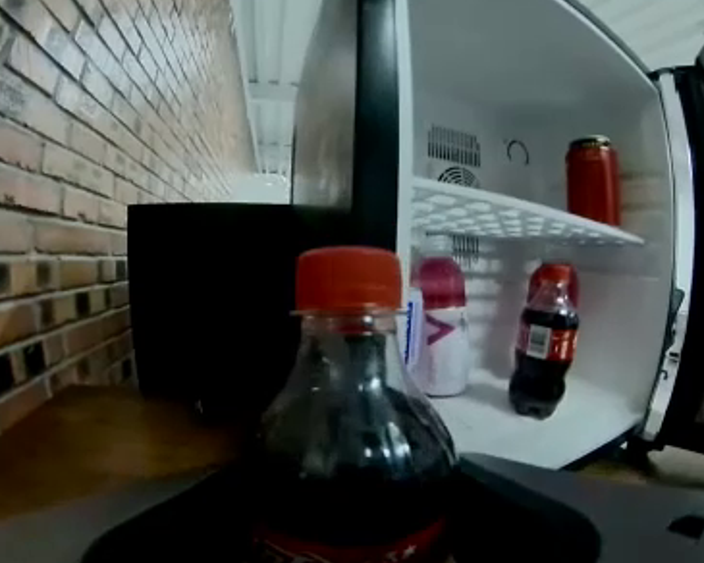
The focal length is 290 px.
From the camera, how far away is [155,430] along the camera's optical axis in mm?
283

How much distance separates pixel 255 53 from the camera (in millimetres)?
2118

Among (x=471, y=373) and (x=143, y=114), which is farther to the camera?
(x=143, y=114)

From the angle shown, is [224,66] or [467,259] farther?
[224,66]

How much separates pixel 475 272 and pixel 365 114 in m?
0.321

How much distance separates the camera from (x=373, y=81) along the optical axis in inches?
5.11

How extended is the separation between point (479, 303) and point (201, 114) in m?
1.313

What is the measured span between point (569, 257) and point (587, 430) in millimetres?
250

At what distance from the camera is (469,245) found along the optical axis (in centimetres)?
39.4

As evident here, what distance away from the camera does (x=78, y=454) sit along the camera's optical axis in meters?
0.207

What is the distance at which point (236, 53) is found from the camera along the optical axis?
1.565 metres

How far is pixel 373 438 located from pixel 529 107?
18.73 inches

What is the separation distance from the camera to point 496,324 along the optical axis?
410 mm

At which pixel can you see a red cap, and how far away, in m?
[350, 282], 0.088 m

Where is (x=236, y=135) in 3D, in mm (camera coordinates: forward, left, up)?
(1998, 846, 1109)

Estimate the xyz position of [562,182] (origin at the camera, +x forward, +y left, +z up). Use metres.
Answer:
(0.390, -0.319, 0.157)

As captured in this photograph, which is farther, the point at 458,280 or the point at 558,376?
the point at 458,280

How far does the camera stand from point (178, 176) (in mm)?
914
